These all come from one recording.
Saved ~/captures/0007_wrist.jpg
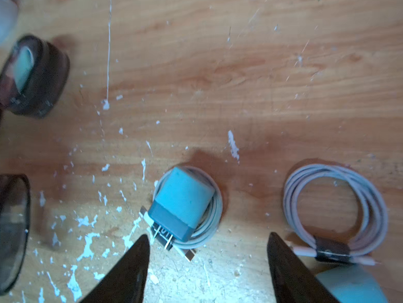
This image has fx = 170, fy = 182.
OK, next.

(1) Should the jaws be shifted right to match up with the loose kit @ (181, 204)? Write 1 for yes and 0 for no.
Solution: 0
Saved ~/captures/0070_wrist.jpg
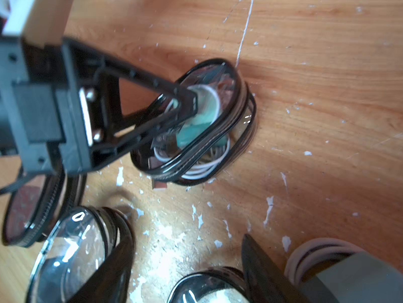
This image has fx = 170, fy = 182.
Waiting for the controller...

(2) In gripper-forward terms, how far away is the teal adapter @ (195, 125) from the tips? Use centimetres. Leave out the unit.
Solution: 6.3
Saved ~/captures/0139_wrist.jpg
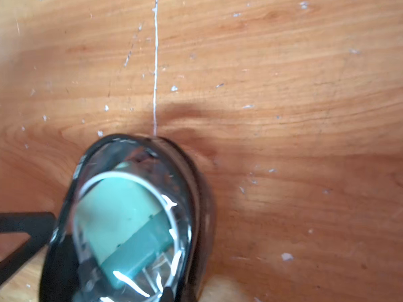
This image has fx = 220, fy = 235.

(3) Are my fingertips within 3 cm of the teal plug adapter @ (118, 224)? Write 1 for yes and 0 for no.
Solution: 0
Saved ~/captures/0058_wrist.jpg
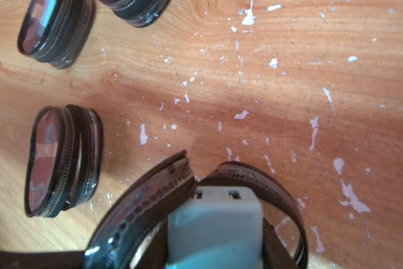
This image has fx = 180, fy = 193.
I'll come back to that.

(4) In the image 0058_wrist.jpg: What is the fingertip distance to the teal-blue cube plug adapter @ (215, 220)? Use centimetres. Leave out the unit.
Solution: 2.6
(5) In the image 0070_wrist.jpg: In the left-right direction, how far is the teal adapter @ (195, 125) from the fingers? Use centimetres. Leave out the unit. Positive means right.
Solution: 0.5
